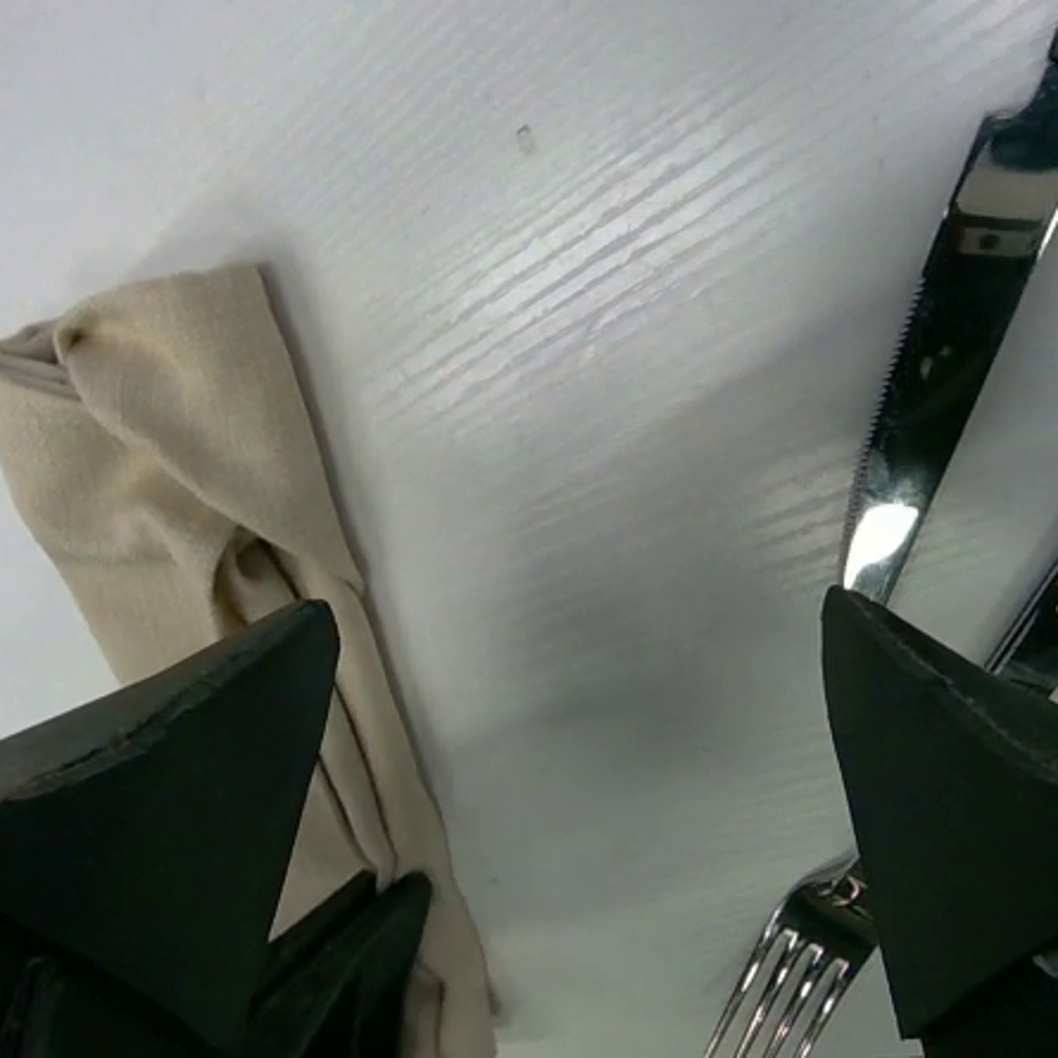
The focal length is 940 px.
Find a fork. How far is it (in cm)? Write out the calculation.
Location: (823, 937)
Opposite edges: (759, 943), (841, 995)
Size in pixels = sqrt((841 - 759)^2 + (995 - 943)^2) = 97 px
Physical size ≈ 2.3 cm
Distance from the camera = focal length * physical size / size in pixels = 940 * 2.3 / 97 = 22.3 cm
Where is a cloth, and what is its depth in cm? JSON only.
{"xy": [146, 417], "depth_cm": 22.0}
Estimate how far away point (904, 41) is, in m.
0.157
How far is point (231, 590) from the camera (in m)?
0.239
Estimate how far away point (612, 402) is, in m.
0.202
